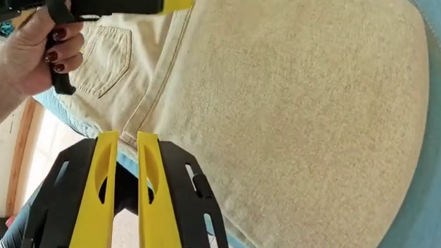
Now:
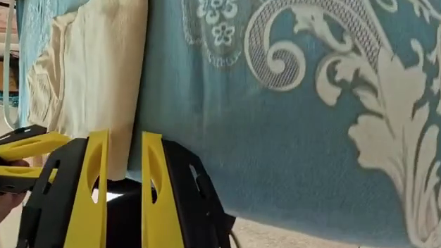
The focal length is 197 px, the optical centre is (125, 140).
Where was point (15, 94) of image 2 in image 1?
hidden
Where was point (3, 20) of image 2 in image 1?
out of view
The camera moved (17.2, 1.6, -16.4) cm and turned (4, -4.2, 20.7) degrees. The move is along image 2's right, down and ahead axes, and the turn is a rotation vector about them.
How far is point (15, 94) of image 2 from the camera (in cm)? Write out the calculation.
Match in image 1: hidden, so can't triangulate
Depth by eye ≈ 226.5 cm
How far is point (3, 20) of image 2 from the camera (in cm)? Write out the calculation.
Match in image 1: out of view, so can't triangulate
Depth by eye ≈ 145.2 cm
